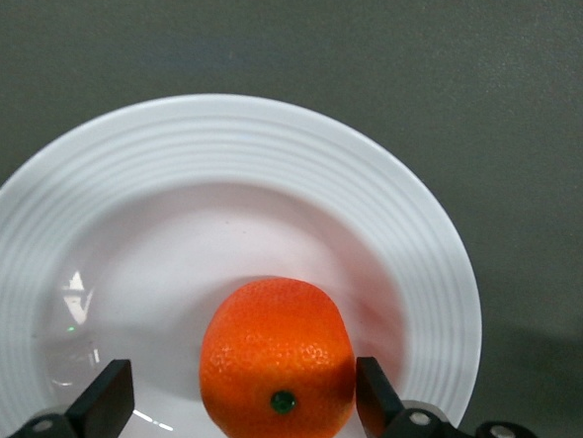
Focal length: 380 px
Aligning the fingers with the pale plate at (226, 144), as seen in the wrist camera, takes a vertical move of 10cm up.
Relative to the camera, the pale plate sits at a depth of 15cm.
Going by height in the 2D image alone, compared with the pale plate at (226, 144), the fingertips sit lower.
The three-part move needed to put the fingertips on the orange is 1cm right, 2cm up and 3cm back.
